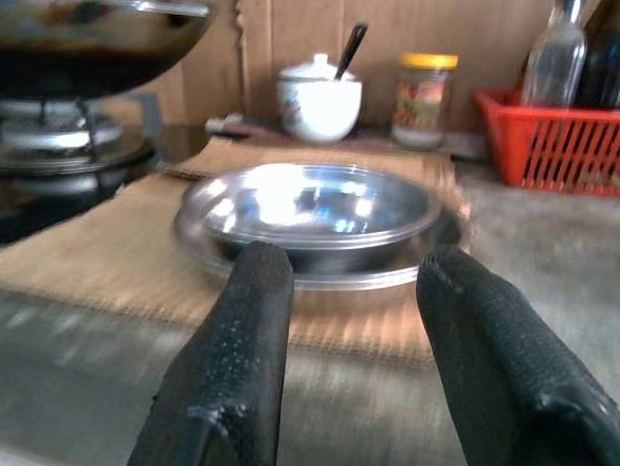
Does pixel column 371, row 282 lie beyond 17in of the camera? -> No
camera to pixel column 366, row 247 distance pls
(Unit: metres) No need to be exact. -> 0.19
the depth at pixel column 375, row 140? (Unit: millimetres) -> 595
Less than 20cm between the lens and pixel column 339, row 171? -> No
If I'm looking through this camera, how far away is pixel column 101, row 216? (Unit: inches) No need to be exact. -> 12
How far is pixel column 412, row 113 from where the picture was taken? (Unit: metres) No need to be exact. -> 0.55
